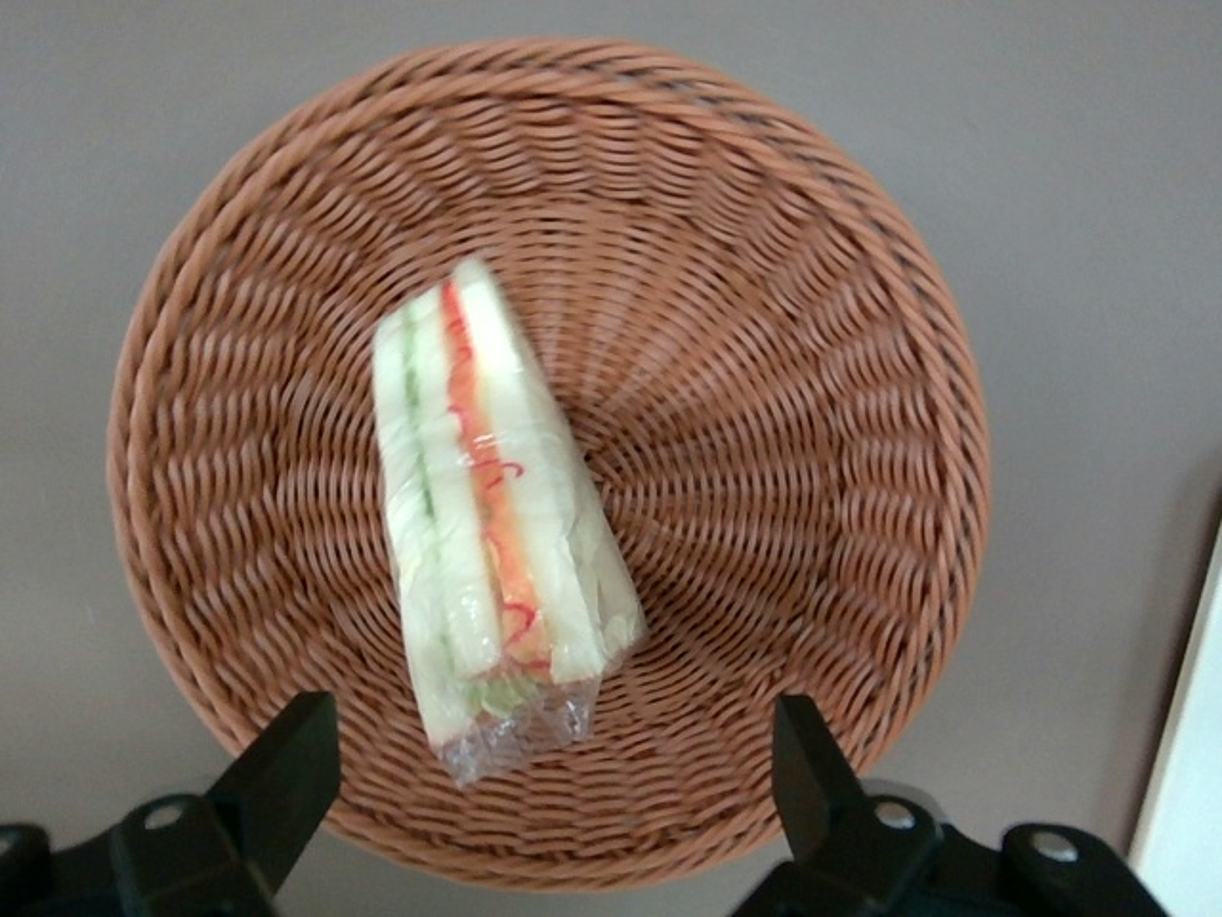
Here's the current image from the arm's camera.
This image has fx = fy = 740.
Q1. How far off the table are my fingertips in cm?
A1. The drop is 14.5 centimeters.

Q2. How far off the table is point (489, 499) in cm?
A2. Its height is 9.8 centimeters.

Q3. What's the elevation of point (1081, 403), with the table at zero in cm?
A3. Its height is 0.0 centimeters.

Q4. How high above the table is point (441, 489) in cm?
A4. It's 9.2 centimeters up.

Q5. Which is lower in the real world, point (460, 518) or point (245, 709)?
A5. It's point (245, 709).

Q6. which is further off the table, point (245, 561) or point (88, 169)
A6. Point (245, 561) is higher.

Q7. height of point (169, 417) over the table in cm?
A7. Its height is 4.8 centimeters.

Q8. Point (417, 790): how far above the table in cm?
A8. Its height is 3.8 centimeters.

